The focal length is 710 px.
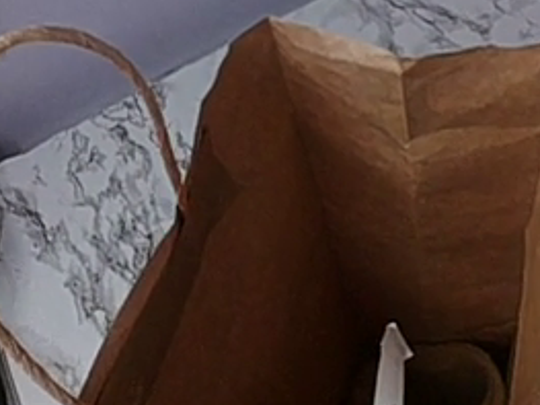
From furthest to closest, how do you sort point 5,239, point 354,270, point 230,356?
point 5,239 > point 354,270 > point 230,356

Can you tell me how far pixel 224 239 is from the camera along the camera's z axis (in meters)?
0.271

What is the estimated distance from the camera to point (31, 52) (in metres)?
0.688

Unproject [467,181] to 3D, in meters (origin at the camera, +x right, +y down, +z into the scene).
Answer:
(0.085, -0.008, 0.299)

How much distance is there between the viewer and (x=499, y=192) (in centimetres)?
30.3

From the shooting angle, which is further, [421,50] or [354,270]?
[421,50]

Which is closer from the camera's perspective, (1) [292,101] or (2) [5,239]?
(1) [292,101]

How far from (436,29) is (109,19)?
0.342 metres

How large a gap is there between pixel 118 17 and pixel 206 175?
0.521 metres

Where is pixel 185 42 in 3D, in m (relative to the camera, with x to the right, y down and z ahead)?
(-0.097, -0.179, 0.787)

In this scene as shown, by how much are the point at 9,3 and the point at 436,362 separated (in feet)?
1.686

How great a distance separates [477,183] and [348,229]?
0.086 metres

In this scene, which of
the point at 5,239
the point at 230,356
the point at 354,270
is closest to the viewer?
the point at 230,356

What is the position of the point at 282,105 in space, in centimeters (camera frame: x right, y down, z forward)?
(0.5, -4.0, 29.5)

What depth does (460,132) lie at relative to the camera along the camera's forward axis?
27.6 cm

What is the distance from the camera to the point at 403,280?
39.0 cm

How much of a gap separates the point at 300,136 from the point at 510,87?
9.9 centimetres

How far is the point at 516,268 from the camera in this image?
1.172ft

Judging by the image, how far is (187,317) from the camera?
251 millimetres

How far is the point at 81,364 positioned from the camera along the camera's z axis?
55.9cm

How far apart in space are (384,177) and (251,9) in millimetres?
537

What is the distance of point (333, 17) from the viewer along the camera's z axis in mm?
735

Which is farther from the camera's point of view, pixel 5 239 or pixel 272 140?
pixel 5 239
